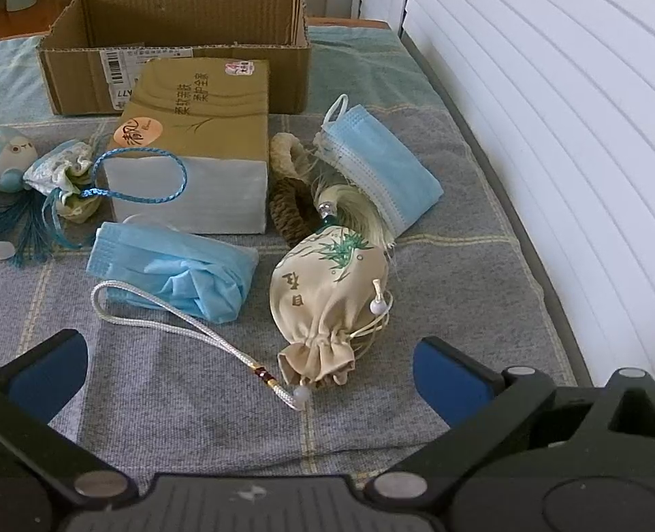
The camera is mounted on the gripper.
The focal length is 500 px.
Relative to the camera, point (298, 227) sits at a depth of 28.9 centimeters.
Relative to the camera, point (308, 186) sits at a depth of 31.6 centimeters.
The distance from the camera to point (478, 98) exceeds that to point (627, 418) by 34.0 centimeters.
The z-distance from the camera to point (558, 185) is 31.2 centimeters.
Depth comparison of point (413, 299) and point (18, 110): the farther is point (18, 110).
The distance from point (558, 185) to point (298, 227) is 17.7 centimeters.
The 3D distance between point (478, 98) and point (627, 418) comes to 39.1 centimeters.
